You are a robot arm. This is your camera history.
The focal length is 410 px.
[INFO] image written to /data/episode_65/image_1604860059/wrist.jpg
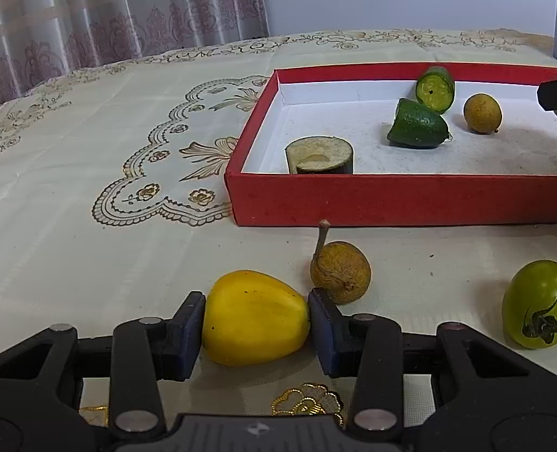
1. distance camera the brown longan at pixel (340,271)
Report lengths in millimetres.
Approximately 161 millimetres.
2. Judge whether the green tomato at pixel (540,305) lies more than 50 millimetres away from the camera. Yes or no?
Yes.
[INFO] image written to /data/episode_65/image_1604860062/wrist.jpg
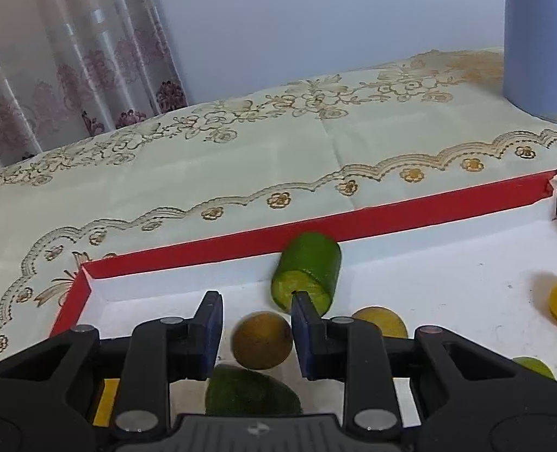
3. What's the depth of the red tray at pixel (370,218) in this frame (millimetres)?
Approximately 226 millimetres.
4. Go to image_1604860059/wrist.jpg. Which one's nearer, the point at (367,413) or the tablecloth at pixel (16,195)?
The point at (367,413).
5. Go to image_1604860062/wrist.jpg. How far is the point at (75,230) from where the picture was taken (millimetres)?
Approximately 342 millimetres.
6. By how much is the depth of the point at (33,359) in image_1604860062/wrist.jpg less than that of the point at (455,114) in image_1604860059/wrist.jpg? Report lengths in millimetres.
228 millimetres.
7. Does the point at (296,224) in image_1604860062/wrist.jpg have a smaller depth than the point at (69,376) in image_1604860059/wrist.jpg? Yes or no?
No.
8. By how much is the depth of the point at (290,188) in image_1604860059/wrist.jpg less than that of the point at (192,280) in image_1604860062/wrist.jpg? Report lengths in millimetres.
41 millimetres.
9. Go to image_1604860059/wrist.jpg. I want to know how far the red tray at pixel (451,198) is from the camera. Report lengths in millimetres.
Approximately 190 millimetres.
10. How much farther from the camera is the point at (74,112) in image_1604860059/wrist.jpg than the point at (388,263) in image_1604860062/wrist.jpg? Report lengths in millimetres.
223 millimetres.
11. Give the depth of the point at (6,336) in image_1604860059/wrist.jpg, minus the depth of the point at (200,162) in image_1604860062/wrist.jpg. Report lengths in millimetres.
-218 millimetres.
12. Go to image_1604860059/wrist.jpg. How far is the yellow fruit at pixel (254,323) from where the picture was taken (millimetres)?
Approximately 135 millimetres.
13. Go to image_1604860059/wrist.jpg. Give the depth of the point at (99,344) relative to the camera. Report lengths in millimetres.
Approximately 91 millimetres.
